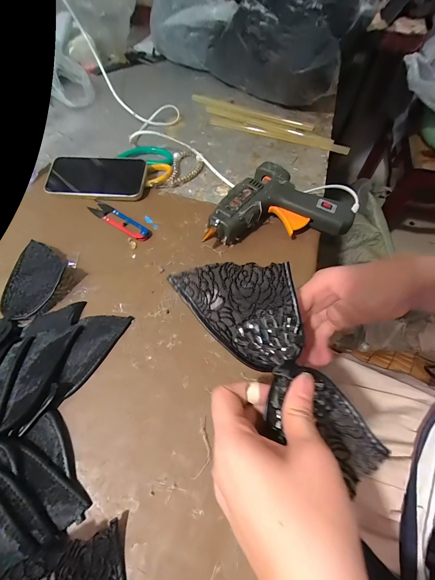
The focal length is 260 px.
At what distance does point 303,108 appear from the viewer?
54.1cm

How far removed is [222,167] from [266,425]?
1.366ft

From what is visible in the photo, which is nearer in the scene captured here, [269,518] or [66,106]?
[269,518]

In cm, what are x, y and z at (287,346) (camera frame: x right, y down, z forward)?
(5.3, 4.3, 19.9)

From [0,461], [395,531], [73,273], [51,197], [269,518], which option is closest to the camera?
[269,518]

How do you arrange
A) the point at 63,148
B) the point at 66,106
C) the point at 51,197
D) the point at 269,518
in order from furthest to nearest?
1. the point at 66,106
2. the point at 63,148
3. the point at 51,197
4. the point at 269,518

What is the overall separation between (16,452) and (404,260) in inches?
14.93

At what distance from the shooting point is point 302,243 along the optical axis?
1.214 feet

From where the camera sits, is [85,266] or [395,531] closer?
[395,531]

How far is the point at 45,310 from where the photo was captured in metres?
0.31

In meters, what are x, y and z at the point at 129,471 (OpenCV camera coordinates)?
(-0.079, 0.164, 0.237)

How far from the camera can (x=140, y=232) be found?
1.214 ft

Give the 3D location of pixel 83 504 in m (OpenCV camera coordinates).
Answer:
(-0.114, 0.183, 0.223)

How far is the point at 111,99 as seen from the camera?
1.789 feet

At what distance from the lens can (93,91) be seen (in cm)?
57.6

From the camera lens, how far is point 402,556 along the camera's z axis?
9.64 inches

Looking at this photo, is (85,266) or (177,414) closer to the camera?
(177,414)

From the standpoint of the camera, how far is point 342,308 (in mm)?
193

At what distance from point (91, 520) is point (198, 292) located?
8.33 inches

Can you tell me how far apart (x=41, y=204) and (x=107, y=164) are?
12.0 cm

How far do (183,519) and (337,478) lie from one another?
156 millimetres

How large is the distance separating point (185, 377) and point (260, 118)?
516 mm

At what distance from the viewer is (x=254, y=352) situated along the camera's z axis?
0.20 m
